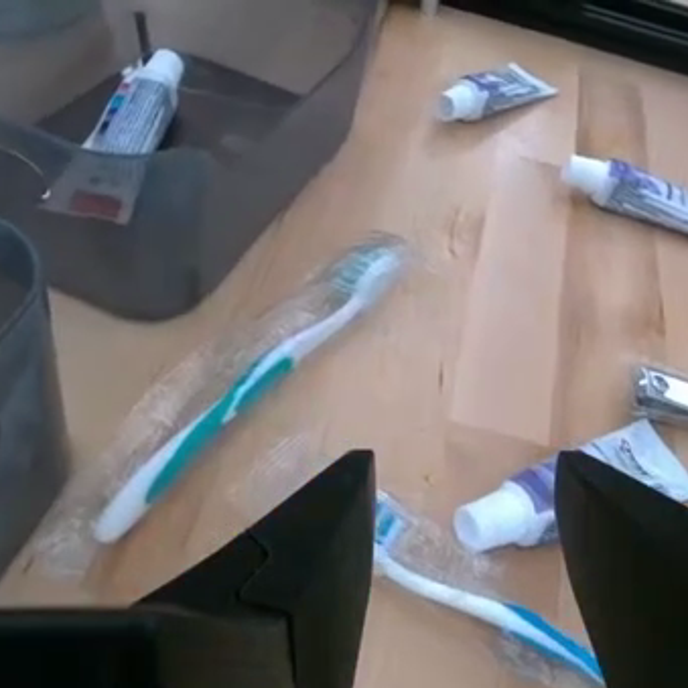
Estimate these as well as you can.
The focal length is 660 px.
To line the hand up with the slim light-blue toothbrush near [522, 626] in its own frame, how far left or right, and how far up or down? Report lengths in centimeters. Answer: 2.3 cm to the right, then 8.2 cm down
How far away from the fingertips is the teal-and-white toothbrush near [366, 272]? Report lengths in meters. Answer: 0.174 m
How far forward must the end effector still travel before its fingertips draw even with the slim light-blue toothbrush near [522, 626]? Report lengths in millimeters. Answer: 61 mm
